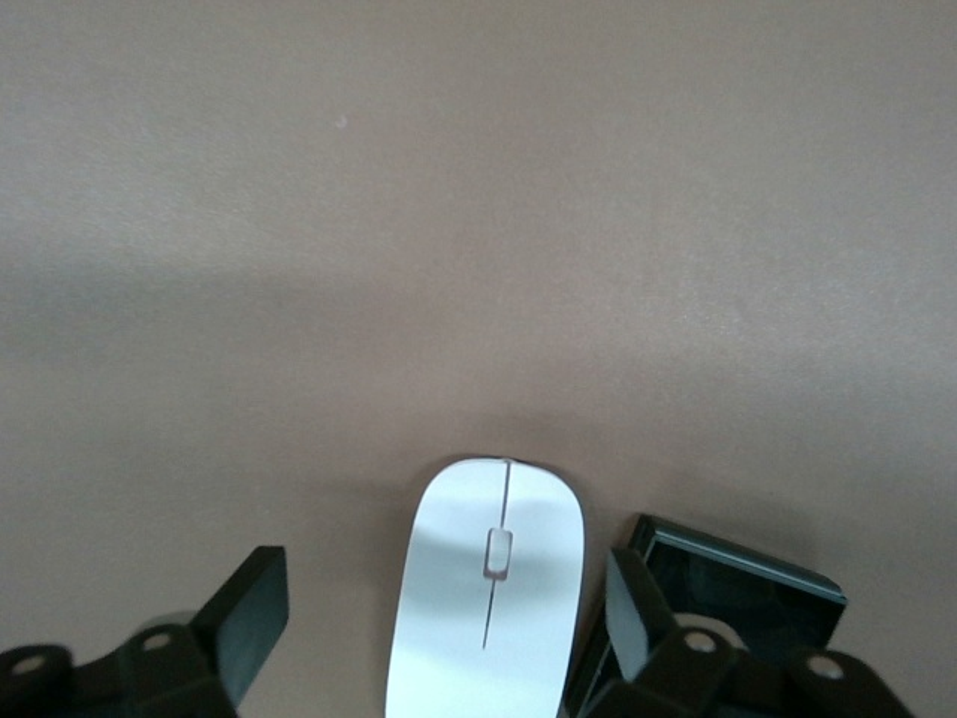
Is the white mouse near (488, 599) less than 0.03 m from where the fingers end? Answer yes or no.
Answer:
Yes.
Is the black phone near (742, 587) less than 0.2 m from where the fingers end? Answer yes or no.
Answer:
Yes.
